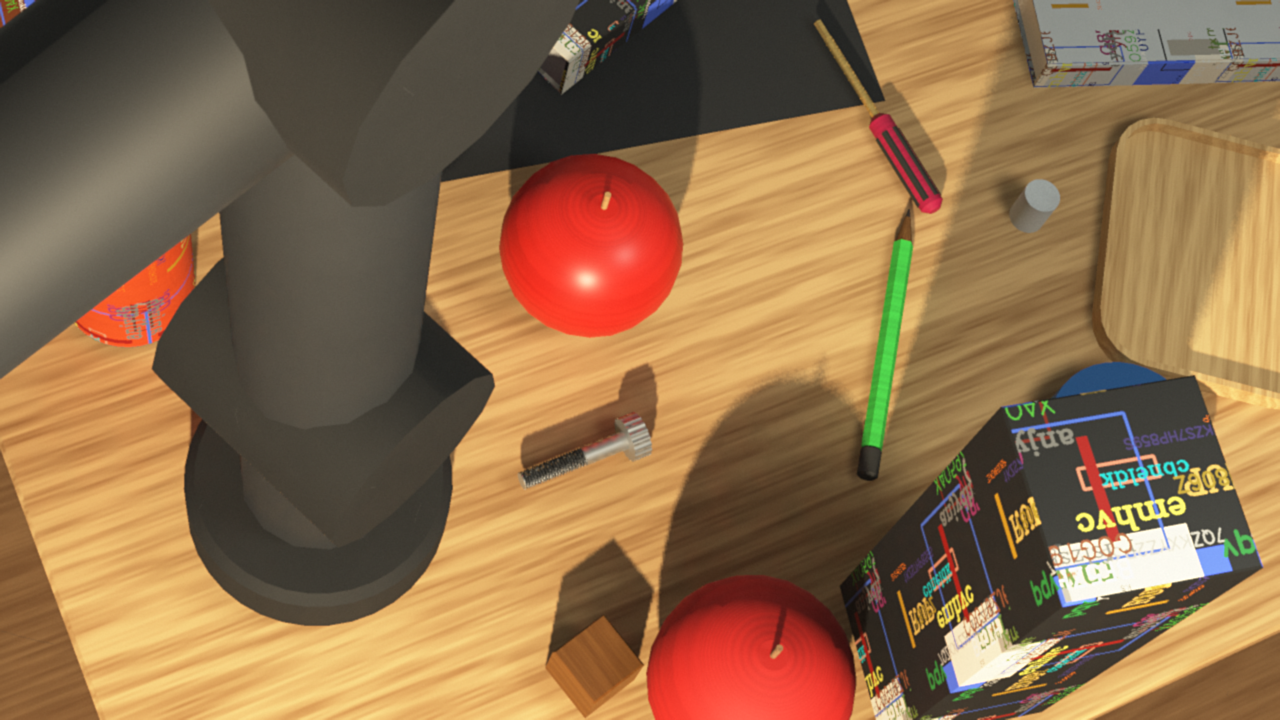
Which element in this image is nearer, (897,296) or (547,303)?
(547,303)

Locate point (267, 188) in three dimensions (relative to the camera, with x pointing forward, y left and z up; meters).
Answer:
(0.483, 0.091, 0.042)

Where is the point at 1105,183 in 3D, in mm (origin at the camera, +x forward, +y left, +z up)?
(912, -216, 82)

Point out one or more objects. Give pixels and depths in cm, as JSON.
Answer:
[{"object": "screwdriver", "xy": [891, 140], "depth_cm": 88.8}, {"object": "cap", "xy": [1034, 206], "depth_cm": 87.5}]

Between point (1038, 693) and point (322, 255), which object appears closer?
point (322, 255)

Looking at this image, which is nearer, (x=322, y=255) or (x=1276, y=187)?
(x=322, y=255)

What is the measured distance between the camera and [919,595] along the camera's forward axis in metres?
0.72

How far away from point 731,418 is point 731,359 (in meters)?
0.03

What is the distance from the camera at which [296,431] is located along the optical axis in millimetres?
631

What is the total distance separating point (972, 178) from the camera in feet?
2.96

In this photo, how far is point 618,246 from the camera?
0.78 metres

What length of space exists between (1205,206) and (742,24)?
231mm

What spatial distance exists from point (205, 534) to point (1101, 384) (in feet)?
1.25

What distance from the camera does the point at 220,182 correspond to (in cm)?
42.8

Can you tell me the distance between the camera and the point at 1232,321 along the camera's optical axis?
891 mm

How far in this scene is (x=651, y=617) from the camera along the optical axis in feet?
2.60

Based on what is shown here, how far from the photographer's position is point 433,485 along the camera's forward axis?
0.76 m

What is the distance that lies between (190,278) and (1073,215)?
0.40 meters
